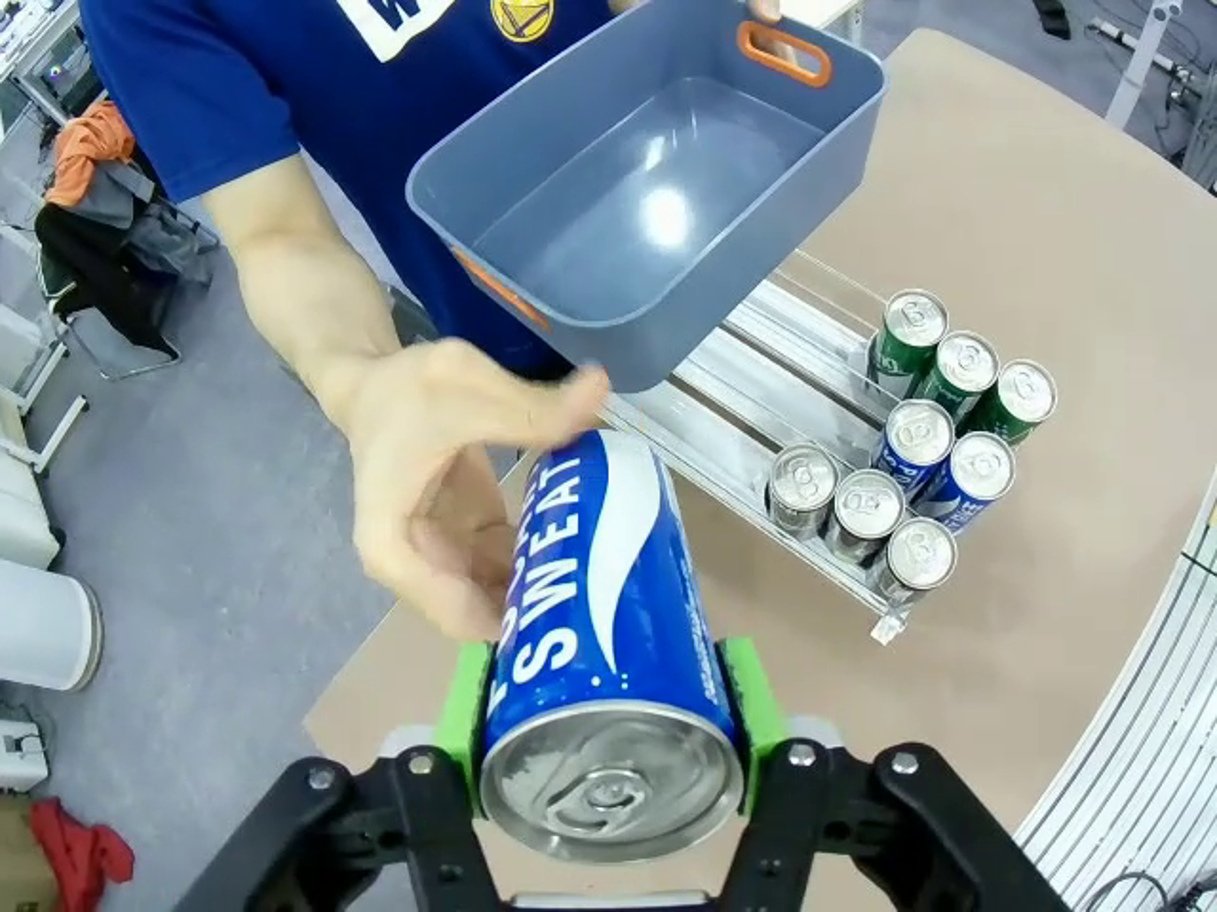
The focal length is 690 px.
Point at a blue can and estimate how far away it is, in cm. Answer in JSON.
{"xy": [605, 637], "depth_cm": 12.2}
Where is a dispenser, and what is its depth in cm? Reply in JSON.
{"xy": [750, 401], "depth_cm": 64.0}
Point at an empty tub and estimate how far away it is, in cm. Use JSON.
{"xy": [656, 200], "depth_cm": 47.7}
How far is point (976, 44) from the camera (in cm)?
176.7
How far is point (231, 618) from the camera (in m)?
1.662
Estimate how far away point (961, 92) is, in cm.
71.4
